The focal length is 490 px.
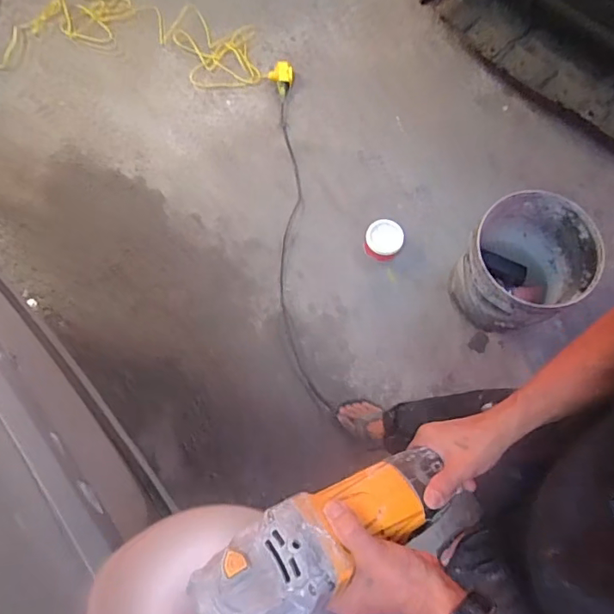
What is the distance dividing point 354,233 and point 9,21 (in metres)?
1.443

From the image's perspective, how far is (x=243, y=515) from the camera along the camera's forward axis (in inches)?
21.53

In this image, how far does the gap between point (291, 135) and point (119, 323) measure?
2.592ft

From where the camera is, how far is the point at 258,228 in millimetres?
1501

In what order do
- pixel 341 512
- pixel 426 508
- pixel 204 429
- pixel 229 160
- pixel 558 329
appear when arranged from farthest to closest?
1. pixel 229 160
2. pixel 558 329
3. pixel 204 429
4. pixel 426 508
5. pixel 341 512

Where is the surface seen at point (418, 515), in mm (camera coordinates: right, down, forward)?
(109, 204, 482)

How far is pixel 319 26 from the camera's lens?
1.737 m

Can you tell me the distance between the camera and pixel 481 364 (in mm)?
1372

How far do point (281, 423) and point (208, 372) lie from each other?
0.245 m

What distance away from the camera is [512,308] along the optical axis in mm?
1139

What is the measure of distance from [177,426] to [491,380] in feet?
2.783

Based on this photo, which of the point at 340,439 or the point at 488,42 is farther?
the point at 488,42

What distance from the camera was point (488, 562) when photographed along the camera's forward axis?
2.577ft

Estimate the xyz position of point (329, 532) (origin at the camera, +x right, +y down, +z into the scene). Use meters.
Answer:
(0.020, 0.195, 0.425)

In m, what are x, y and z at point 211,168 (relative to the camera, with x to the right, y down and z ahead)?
(-0.300, -0.438, 1.551)

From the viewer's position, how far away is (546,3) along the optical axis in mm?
1336

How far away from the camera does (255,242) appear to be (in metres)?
1.491

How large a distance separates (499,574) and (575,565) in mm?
452

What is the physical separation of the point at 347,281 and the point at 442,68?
0.838 metres

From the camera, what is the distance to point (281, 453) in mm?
1246

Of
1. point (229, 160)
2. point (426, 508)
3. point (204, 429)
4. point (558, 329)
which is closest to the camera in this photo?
point (426, 508)

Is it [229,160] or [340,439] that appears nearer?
[340,439]

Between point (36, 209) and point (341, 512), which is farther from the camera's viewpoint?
point (36, 209)
